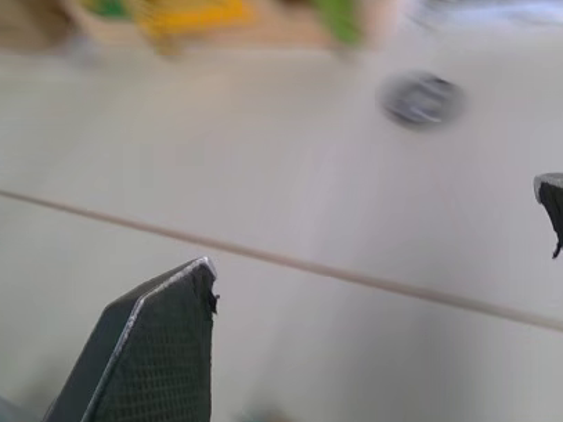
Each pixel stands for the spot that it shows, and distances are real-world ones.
distance from point (176,389) to point (390,65) ... 12.9 in
point (289,260) distance from lens ... 11.3 in
distance to point (89,6) minus distance to point (390,65) ... 4.7 in
3D distance between point (289,260) and point (329,241) ... 1.0 in
point (329,241) depth estimate ... 11.5 in
more remote of point (157,0) and point (176,389) ... point (157,0)
camera-to-point (289,414) distance ... 9.4 in
distance between point (89,6) and point (289,414) ... 16.0 in
